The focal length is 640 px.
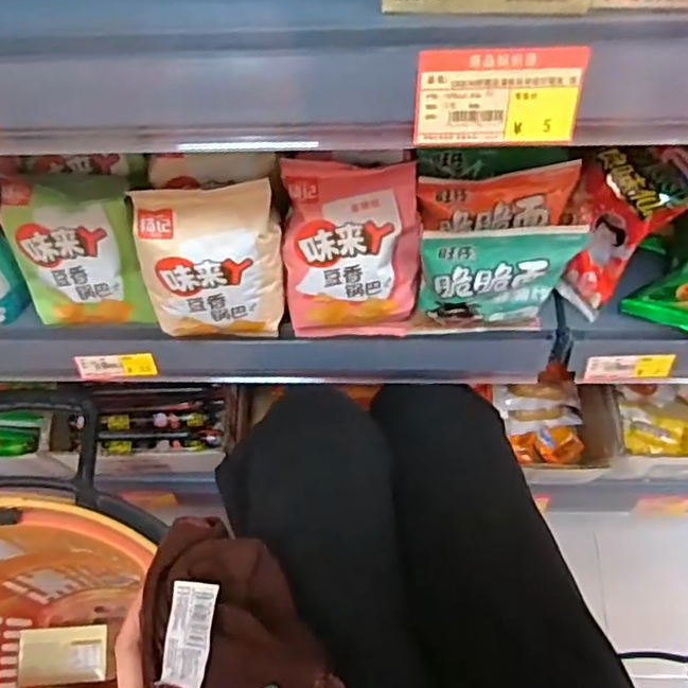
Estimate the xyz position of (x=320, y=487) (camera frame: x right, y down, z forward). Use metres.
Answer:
(-0.018, 0.112, 0.489)

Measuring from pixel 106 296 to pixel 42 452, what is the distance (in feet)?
1.000

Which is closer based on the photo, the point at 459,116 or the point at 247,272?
the point at 459,116

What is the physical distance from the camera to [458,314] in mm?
488

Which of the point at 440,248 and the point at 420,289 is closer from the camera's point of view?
the point at 440,248

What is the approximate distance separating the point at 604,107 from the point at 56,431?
0.618m

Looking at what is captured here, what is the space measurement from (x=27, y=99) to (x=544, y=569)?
0.458 m

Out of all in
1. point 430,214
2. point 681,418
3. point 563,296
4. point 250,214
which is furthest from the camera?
point 681,418

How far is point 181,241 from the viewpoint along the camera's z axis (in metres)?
0.411

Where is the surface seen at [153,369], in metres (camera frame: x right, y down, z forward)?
(-0.161, 0.022, 0.535)

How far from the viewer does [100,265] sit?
46.1 centimetres

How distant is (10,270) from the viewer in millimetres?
485

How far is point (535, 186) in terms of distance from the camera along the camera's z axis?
0.462 metres

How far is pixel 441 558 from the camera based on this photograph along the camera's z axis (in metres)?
0.480

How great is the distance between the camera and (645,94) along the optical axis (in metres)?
0.326

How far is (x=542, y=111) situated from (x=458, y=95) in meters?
0.037

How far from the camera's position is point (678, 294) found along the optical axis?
1.632 feet

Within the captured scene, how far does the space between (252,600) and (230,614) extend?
0.026m

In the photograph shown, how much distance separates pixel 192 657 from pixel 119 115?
277 mm

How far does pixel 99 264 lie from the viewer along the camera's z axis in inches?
18.13

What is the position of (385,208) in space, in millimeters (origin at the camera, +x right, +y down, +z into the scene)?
(27, -88, 441)

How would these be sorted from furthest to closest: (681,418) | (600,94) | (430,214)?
(681,418) → (430,214) → (600,94)

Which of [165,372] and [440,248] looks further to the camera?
[165,372]
